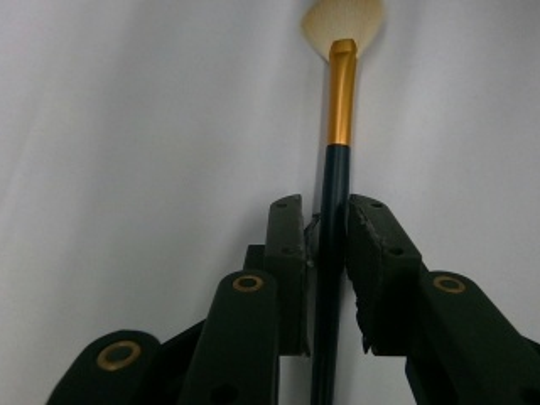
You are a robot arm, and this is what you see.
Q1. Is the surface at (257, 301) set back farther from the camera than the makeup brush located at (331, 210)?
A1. No.

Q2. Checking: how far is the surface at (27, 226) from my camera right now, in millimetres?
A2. It's roughly 118 millimetres from the lens.

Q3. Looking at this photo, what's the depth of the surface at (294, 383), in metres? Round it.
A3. About 0.10 metres.

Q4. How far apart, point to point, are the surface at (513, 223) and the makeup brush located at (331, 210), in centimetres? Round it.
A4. I get 6 centimetres.

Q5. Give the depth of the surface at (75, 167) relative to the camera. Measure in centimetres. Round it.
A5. The camera is 12 centimetres from the surface at (75, 167).

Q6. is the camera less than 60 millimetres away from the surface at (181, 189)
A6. No.

